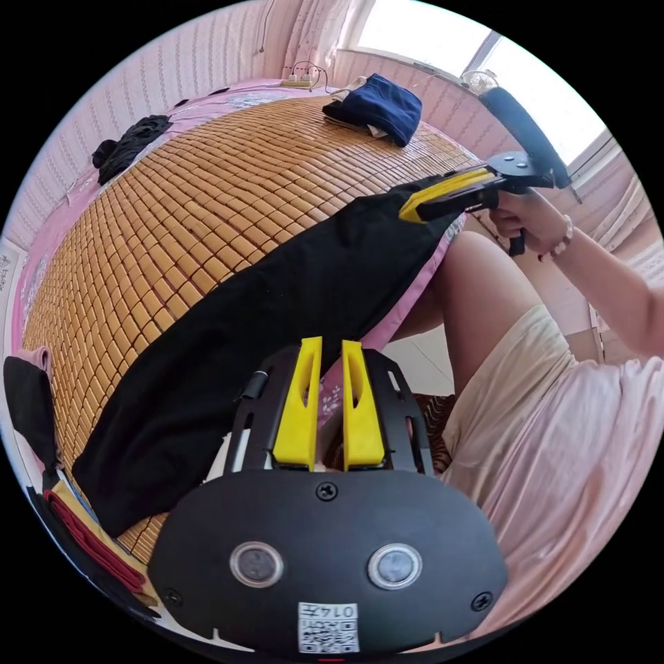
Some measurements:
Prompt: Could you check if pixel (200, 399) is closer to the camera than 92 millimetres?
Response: No

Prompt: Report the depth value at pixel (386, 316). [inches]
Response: Roughly 11.8 inches.

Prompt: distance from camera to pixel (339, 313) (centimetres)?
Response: 25.7 centimetres from the camera.

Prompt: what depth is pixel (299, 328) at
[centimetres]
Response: Around 24.0 centimetres.

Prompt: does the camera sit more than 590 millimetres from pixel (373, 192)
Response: No

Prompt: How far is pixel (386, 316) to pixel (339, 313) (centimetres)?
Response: 8.7 centimetres or so.

